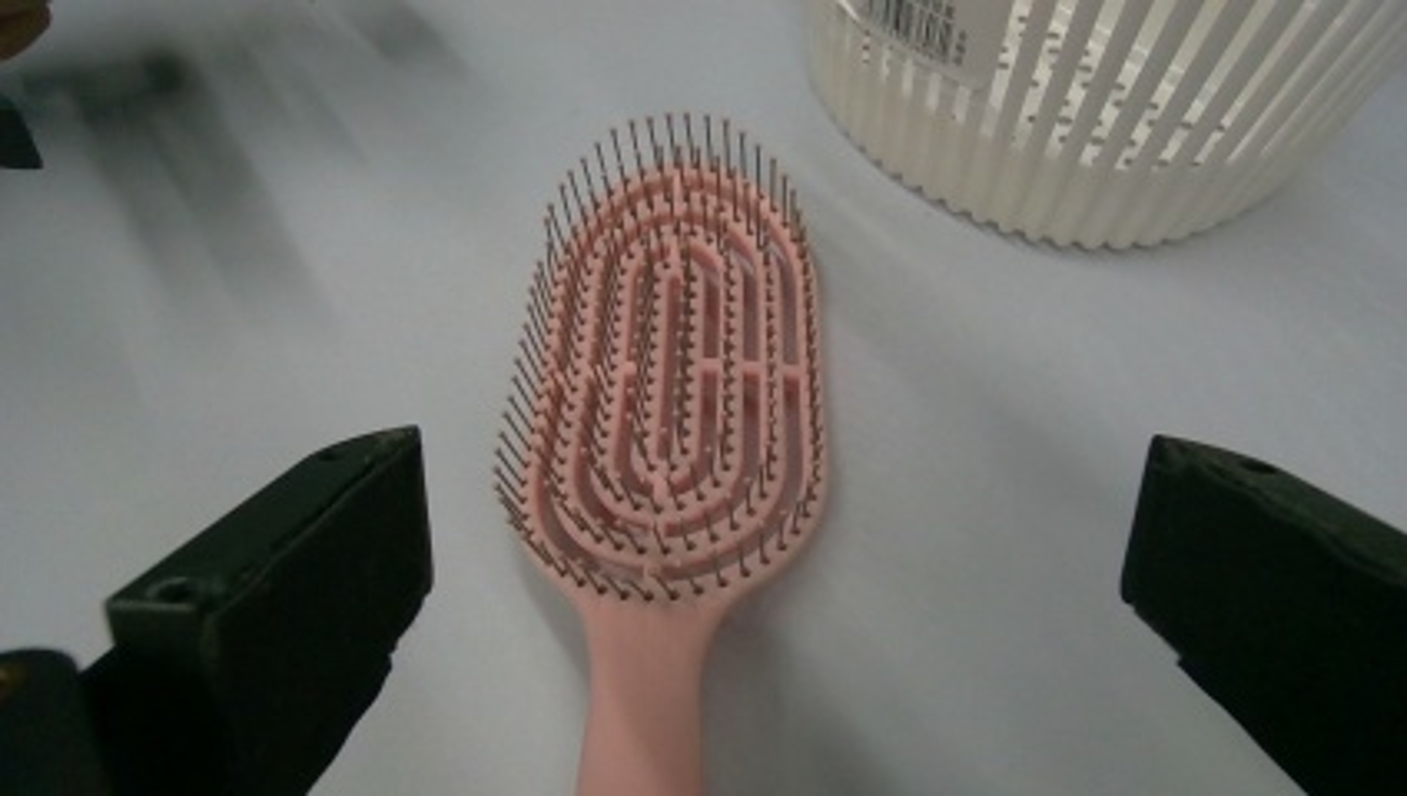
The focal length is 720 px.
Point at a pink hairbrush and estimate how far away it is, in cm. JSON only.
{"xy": [662, 456], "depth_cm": 16.0}
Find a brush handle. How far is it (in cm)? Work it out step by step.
Position in the image: (642, 747)
Opposite edges: (593, 699), (699, 706)
Size in pixels = sqrt((699 - 593)^2 + (706 - 699)^2) = 106 px
Real size ≈ 1.9 cm
Depth = focal length * real size / size in pixels = 720 * 1.9 / 106 = 12.9 cm
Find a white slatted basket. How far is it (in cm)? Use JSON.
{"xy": [1146, 107], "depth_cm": 15.4}
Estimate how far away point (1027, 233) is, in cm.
19.1
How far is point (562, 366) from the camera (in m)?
0.18
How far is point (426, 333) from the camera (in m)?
0.20
